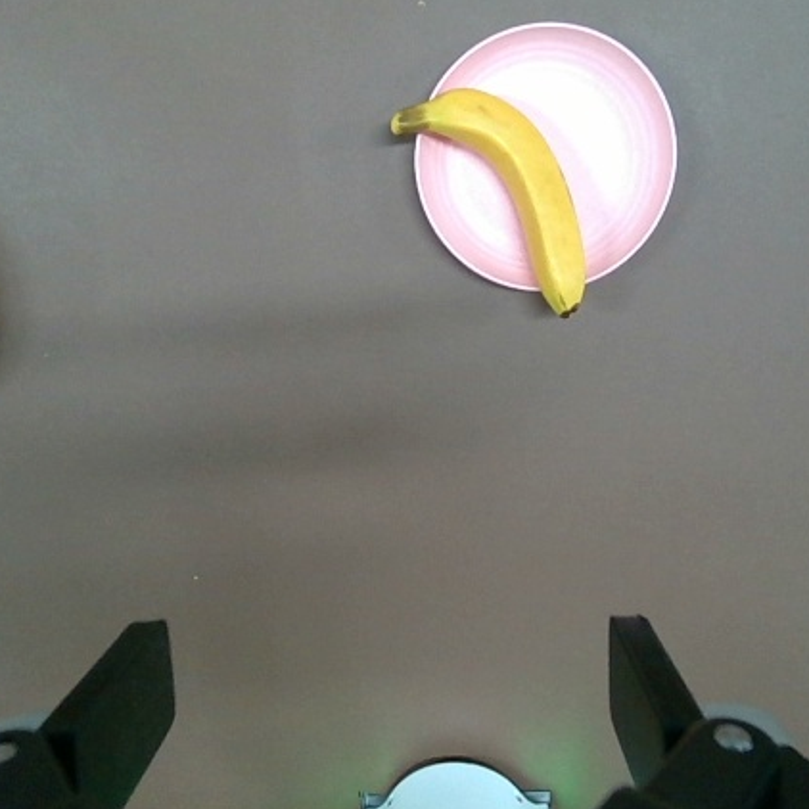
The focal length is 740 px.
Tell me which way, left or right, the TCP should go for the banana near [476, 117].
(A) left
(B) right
B
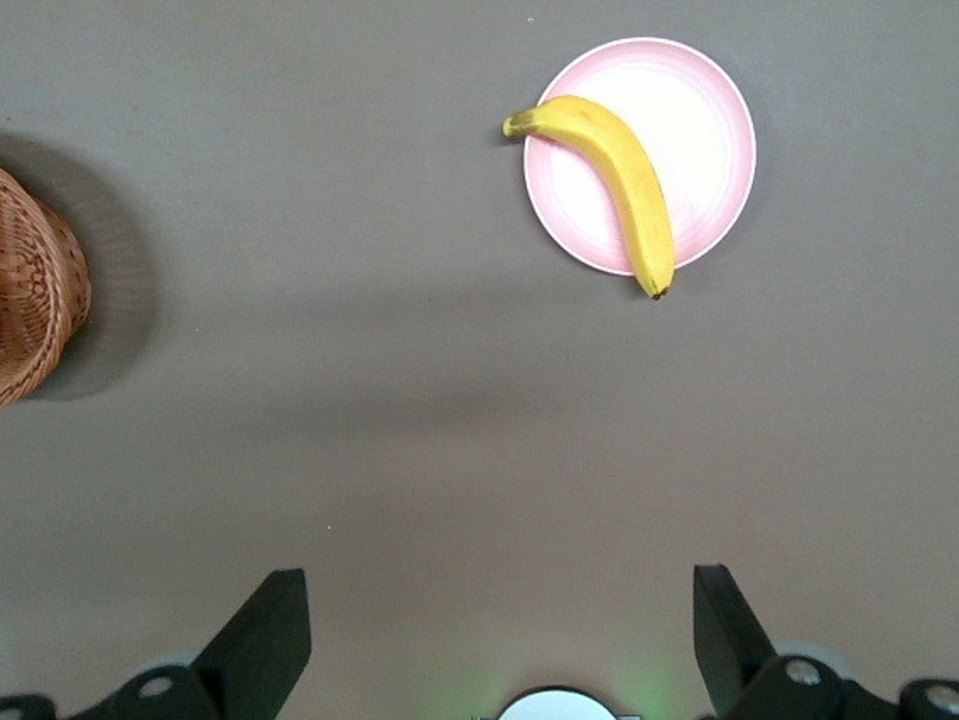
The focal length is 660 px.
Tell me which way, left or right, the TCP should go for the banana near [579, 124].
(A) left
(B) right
B
